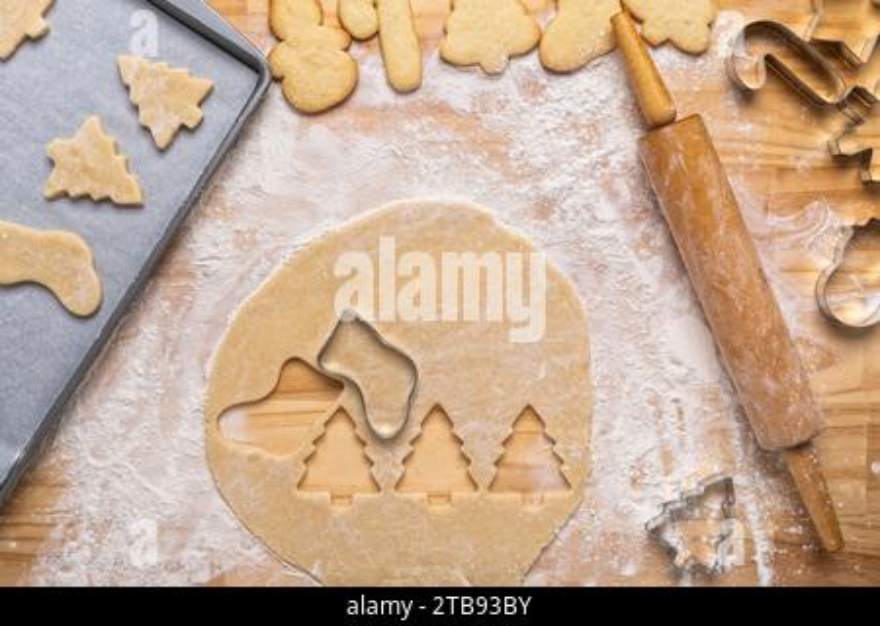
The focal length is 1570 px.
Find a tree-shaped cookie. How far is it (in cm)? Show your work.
Position in the image: (90, 169)
Edge pixels: (49, 145), (141, 194)
Apparent size = √((141 - 49)² + (194 - 145)²) = 104 px
Actual size ≈ 7.5 cm
Distance from the camera = focal length × actual size / apparent size = 1570 × 7.5 / 104 = 113.2 cm
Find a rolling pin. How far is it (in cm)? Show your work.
Position in the image: (730, 282)
Edge pixels: (620, 16), (839, 548)
Apparent size = √((839 - 620)² + (548 - 16)²) = 575 px
Actual size ≈ 41.1 cm
Distance from the camera = focal length × actual size / apparent size = 1570 × 41.1 / 575 = 112.2 cm
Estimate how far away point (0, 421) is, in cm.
112.7
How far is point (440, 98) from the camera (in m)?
1.161
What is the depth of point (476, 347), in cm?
115.2
